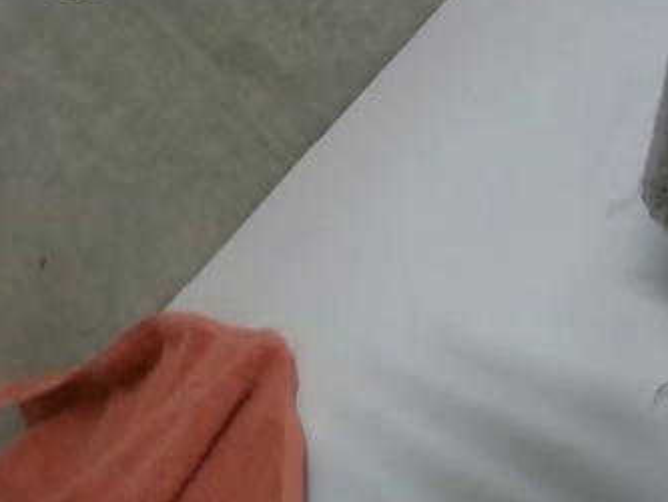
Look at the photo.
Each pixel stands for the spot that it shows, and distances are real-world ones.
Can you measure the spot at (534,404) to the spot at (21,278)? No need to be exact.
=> 47 cm
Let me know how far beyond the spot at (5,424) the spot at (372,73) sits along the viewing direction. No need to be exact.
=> 10 cm
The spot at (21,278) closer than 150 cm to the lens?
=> yep
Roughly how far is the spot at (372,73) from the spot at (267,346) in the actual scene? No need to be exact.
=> 38 cm
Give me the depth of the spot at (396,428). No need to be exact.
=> 35 cm
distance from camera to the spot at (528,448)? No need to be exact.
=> 29 cm
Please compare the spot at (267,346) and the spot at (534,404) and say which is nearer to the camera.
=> the spot at (534,404)
